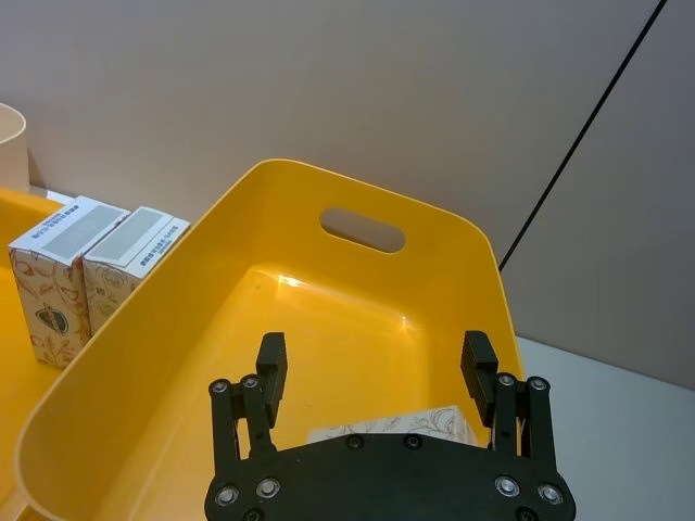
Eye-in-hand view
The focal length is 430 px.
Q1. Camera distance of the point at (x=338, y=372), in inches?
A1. 13.9 inches

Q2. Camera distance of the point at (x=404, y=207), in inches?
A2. 14.7 inches

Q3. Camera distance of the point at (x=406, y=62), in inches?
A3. 12.8 inches

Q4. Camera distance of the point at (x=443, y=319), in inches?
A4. 15.1 inches

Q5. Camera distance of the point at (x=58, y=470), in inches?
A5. 6.6 inches

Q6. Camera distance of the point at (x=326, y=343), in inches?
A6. 14.7 inches

